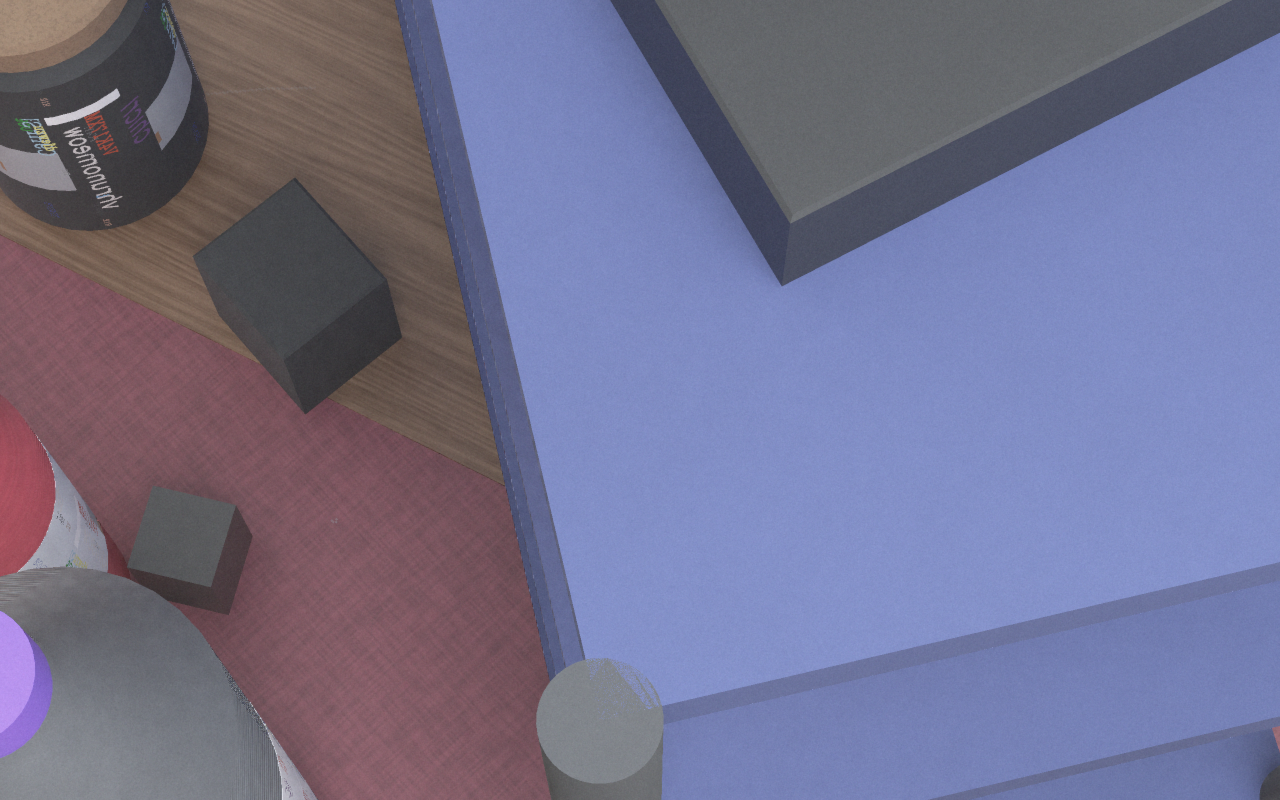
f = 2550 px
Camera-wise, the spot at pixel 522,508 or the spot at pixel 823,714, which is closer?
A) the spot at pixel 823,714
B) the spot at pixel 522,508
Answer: A)
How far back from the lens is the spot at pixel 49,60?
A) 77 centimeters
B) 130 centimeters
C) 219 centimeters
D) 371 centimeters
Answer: A)
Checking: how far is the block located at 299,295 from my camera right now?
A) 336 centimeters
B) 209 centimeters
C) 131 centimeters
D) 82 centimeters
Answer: D)
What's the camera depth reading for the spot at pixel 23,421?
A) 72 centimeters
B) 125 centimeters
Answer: A)
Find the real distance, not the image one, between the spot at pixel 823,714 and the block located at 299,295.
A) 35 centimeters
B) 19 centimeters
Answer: A)
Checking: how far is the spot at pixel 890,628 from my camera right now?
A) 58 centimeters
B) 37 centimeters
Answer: B)
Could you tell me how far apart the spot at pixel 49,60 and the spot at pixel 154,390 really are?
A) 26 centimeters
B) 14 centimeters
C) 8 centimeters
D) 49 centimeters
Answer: B)
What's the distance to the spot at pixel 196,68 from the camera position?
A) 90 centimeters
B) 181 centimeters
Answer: A)
